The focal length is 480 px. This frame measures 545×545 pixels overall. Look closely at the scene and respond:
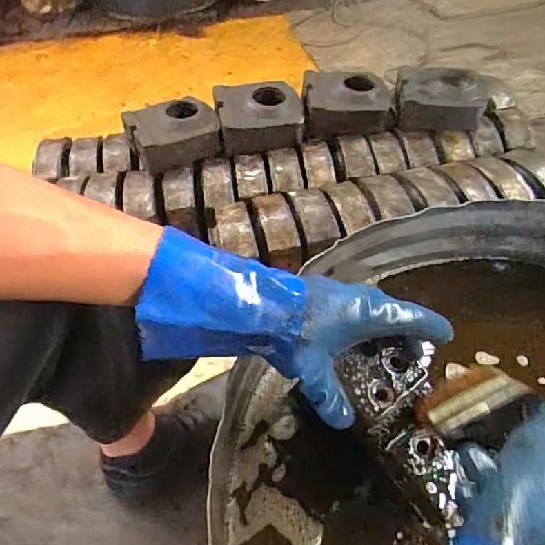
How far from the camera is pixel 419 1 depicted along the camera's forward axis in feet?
7.242

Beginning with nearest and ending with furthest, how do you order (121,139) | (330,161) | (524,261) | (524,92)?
1. (524,261)
2. (330,161)
3. (121,139)
4. (524,92)

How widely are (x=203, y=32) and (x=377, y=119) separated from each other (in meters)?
1.380

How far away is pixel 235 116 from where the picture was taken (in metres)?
1.069

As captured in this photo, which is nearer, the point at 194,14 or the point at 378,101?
the point at 378,101

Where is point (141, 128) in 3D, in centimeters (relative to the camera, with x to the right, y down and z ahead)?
(-28.2, -31.1, 104.0)

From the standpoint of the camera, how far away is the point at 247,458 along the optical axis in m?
0.468

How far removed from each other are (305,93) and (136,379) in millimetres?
809

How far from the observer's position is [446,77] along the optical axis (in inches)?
43.37

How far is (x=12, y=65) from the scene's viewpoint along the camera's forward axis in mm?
2021

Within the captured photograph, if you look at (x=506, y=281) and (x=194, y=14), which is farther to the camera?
(x=194, y=14)

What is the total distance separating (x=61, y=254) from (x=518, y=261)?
54.1 cm

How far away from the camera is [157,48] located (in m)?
2.002

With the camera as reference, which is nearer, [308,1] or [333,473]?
[333,473]

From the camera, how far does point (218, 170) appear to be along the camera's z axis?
1.036 metres

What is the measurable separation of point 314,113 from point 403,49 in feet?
3.438

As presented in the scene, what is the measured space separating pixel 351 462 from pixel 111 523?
0.464 meters

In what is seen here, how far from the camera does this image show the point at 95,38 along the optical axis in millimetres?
2088

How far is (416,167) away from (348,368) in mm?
753

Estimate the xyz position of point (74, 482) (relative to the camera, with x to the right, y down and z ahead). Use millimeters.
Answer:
(-318, 337, 773)

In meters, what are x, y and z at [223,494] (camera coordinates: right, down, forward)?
(-0.046, 0.206, 0.446)

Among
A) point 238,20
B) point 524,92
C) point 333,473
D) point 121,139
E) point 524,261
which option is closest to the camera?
point 333,473

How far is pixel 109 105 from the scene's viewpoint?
168.7cm
